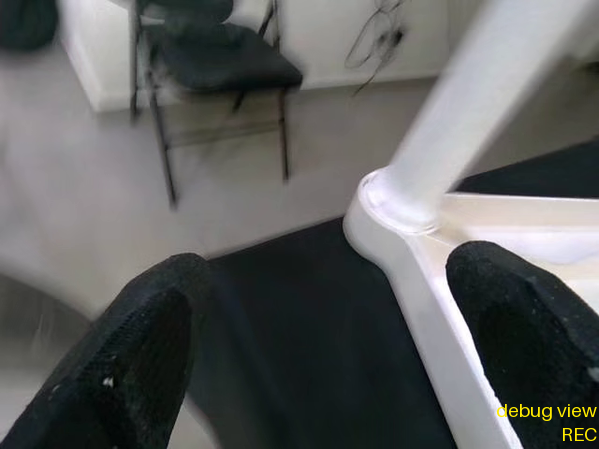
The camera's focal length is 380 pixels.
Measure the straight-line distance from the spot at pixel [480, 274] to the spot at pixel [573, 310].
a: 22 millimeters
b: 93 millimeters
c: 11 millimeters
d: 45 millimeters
a
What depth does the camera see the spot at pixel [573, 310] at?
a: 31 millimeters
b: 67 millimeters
b
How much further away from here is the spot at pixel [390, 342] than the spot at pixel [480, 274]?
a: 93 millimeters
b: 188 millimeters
b
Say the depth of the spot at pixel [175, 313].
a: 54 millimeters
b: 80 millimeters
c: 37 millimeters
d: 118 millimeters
b
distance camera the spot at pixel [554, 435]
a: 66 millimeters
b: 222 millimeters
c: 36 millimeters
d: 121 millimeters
a
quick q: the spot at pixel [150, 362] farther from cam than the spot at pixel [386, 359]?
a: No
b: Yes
a
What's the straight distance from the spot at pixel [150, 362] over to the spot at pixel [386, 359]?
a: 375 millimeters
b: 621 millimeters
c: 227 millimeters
c
